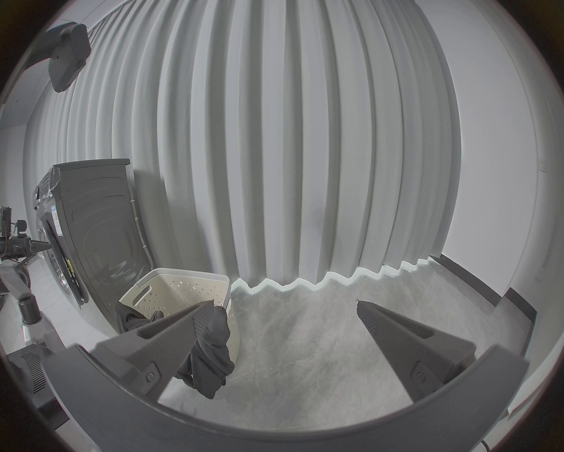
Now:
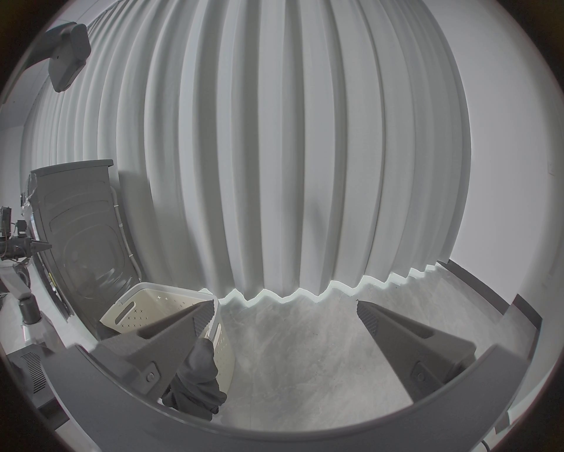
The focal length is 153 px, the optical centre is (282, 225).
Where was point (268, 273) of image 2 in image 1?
[269, 264]
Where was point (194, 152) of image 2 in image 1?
[206, 155]
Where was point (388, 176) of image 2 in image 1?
[378, 176]
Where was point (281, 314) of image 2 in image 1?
[281, 300]
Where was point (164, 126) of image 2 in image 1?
[178, 130]
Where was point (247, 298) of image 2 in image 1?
[250, 286]
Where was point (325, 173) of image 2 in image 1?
[321, 174]
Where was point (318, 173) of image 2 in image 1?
[314, 174]
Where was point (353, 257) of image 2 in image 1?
[347, 249]
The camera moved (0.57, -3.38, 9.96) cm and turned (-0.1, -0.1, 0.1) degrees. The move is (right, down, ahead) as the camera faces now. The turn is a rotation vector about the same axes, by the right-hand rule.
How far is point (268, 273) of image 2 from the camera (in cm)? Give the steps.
In image 1: (269, 264)
Lens distortion: small
With the camera's turn undone = (269, 264) rotated by (0.1, 0.1, -0.1) degrees = (269, 264)
Parallax in y = 264 − 273 = -9 px, too small to triangulate
Estimated depth ≈ 83.6 cm
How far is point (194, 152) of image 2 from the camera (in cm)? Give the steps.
In image 1: (206, 155)
Lens distortion: too large to triangulate
Estimated depth ≈ 55.4 cm
